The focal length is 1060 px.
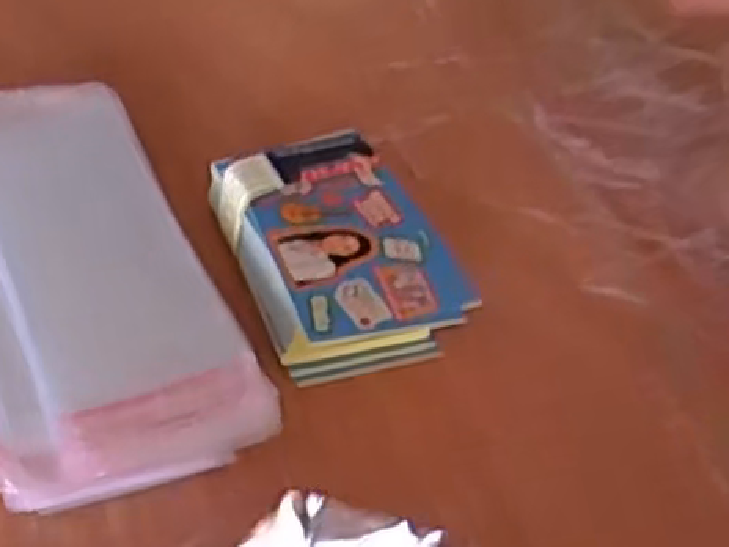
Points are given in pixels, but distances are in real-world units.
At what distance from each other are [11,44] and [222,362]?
25.4 centimetres

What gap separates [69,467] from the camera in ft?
1.13

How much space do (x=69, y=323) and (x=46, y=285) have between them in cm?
2.1

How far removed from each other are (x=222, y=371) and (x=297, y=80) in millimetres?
203

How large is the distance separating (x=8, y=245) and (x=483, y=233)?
20.3cm

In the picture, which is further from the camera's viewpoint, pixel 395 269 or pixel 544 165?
pixel 544 165

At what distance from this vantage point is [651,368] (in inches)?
17.45

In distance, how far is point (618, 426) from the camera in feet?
1.37

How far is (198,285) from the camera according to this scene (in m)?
0.40

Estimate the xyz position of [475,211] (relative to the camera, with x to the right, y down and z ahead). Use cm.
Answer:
(4.3, -2.7, 48.8)

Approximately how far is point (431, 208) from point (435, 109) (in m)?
0.06

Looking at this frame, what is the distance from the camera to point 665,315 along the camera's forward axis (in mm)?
464

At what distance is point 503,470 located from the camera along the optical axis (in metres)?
0.40

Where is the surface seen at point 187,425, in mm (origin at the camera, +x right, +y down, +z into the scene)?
(-61, 52, 359)

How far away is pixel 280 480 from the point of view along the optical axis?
14.80 inches

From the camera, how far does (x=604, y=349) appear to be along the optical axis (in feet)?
1.46

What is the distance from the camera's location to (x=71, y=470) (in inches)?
13.56

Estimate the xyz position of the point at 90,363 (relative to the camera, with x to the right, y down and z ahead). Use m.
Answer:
(-0.099, 0.033, 0.373)

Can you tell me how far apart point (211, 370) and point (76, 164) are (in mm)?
124
